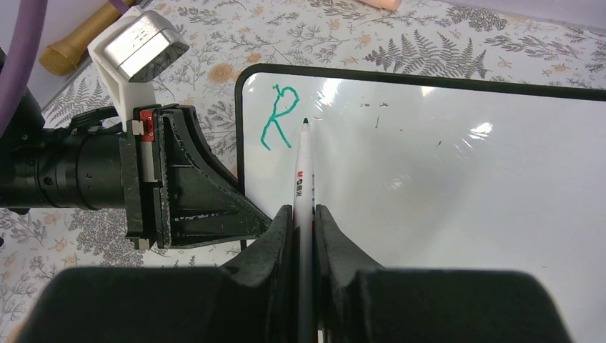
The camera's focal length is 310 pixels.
What's the z-distance of pixel (493, 206) from the camera?
Answer:
20.4cm.
What's the camera depth reading for pixel (163, 253)?
Answer:
35.4cm.
Work out how far pixel (326, 131) is from the camera's viewpoint.
Answer:
21.6cm.
What's the camera depth reading for pixel (353, 180)?
Answer:
22.3cm.
depth of pixel (434, 187)
Answer:
21.0cm.
Distance of pixel (474, 138) from the lens?
Answer:
19.4cm.
